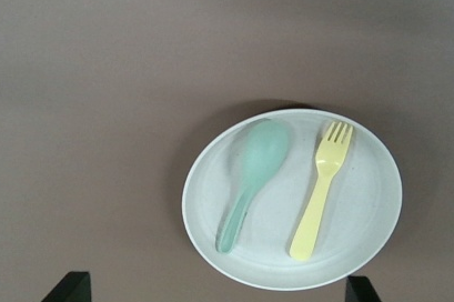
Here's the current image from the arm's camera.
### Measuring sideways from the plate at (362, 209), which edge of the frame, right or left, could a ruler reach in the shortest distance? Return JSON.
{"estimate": "right"}

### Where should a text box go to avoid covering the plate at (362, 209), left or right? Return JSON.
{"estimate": "left"}

